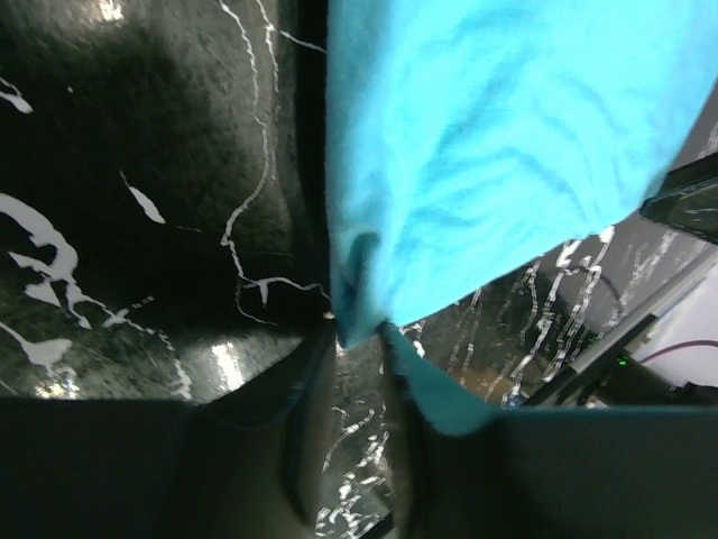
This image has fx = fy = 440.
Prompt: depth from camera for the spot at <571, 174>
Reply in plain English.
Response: That's 169 mm.

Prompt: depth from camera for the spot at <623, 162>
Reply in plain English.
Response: That's 191 mm.

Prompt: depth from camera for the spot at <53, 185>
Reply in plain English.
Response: That's 79 mm.

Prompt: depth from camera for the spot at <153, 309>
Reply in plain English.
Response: That's 105 mm.

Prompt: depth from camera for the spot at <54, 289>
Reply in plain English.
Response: That's 89 mm.

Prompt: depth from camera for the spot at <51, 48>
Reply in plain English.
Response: That's 69 mm.

